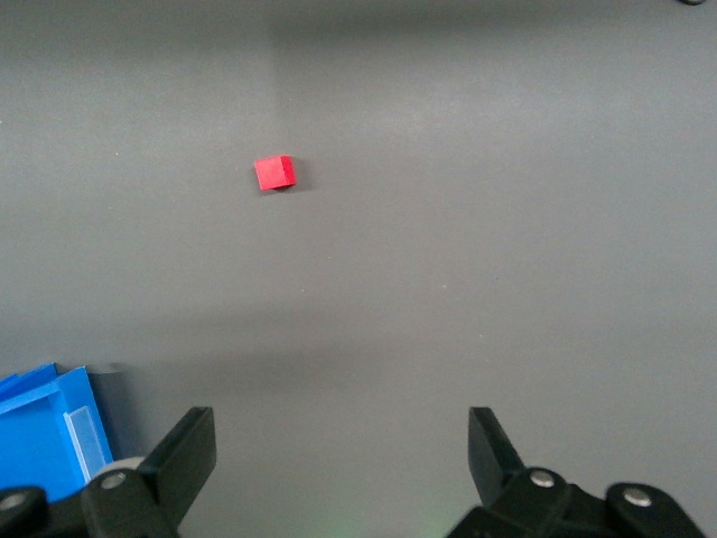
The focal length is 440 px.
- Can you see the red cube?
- Yes.
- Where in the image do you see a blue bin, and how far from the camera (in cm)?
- <44, 432>, 58.7 centimeters
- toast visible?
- No.
